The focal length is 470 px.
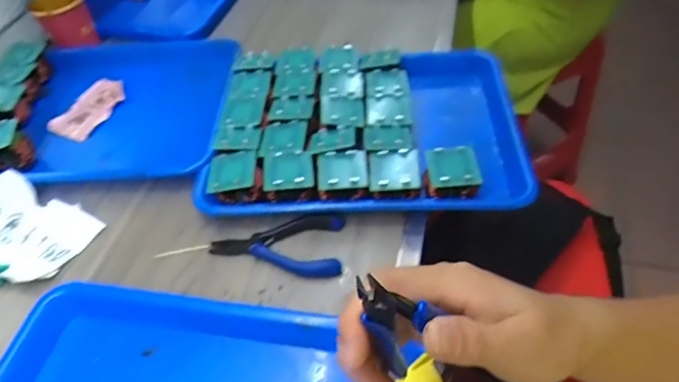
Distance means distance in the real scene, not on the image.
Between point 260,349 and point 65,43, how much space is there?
1.816 feet

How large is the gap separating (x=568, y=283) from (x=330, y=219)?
0.469 metres

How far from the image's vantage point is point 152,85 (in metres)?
0.630

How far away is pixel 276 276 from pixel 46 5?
0.538 m

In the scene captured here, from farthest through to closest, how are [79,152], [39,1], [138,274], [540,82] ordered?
[540,82], [39,1], [79,152], [138,274]

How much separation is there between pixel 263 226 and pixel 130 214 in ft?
0.476

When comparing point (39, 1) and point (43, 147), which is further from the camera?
point (39, 1)

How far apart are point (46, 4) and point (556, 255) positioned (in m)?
0.822

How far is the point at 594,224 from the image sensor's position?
703 millimetres

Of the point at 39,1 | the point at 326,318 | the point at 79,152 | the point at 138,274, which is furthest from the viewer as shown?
the point at 39,1

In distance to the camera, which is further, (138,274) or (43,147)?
(43,147)

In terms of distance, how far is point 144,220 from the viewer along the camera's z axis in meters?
0.483

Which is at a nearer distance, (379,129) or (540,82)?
(379,129)

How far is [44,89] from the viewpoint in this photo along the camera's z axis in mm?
653

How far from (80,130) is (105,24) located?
266 mm

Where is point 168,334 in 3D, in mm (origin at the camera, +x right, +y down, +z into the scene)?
(-142, 119, 391)

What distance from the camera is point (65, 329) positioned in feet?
1.282

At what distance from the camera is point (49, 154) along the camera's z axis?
57.1cm

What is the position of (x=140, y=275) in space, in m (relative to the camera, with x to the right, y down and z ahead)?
(-0.191, 0.081, 0.454)

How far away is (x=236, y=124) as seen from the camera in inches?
19.88

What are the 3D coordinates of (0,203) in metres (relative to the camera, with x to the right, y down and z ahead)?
(-0.354, 0.013, 0.493)

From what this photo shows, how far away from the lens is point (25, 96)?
61.4cm

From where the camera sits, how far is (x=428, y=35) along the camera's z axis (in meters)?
0.786
